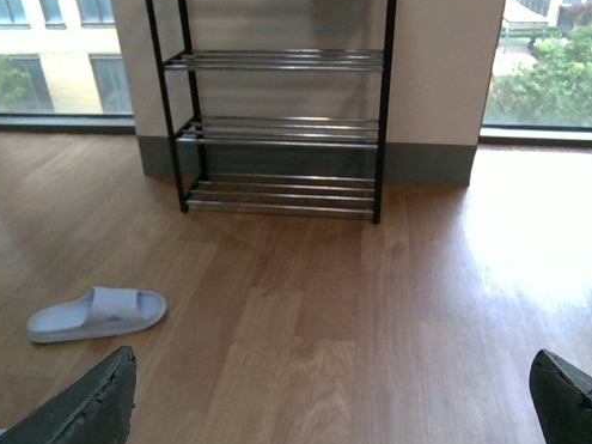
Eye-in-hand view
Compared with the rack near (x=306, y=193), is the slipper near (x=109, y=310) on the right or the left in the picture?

Left

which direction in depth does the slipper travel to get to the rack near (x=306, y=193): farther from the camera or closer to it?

Farther

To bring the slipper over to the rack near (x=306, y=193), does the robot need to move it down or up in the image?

Up

